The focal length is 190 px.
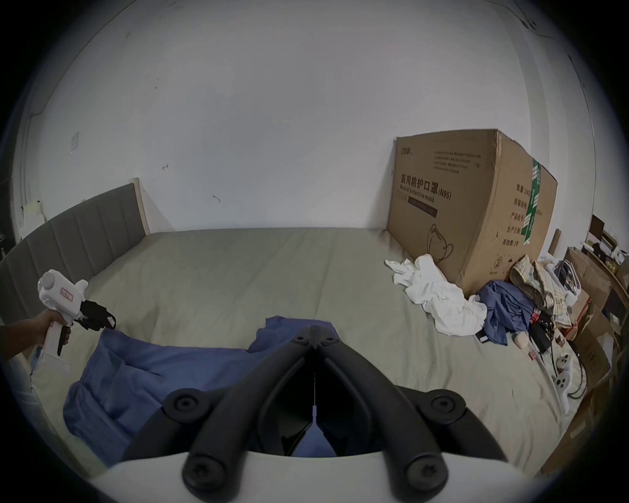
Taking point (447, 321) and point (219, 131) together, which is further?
point (219, 131)

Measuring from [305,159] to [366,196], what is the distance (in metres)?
0.36

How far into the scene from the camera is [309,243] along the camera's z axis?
0.78 meters

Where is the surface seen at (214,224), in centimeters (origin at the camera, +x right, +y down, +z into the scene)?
(-56.3, -15.7, 95.3)

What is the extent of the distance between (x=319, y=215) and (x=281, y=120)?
51.9cm

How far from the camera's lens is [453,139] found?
1.279 feet

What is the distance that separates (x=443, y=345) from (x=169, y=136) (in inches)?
56.79

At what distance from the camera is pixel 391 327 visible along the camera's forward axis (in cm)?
38.2

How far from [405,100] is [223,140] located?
3.087 feet

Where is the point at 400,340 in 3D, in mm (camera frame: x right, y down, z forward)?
(186, 192, 348)

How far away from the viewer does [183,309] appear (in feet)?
1.31

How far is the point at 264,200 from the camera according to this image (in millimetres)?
909

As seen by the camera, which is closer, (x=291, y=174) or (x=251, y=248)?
(x=251, y=248)

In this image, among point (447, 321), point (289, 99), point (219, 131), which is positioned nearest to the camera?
point (447, 321)

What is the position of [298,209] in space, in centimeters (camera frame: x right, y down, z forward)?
(-7.8, -21.8, 93.9)

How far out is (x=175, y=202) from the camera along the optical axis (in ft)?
2.87

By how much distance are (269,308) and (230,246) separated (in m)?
0.43

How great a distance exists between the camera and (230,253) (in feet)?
2.23

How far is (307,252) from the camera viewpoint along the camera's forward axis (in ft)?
2.30

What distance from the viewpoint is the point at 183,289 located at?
0.47m

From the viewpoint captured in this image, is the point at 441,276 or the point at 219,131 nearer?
the point at 441,276

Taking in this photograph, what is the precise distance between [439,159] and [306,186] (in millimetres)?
611

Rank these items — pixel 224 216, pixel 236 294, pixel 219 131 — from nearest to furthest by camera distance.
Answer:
pixel 236 294
pixel 219 131
pixel 224 216
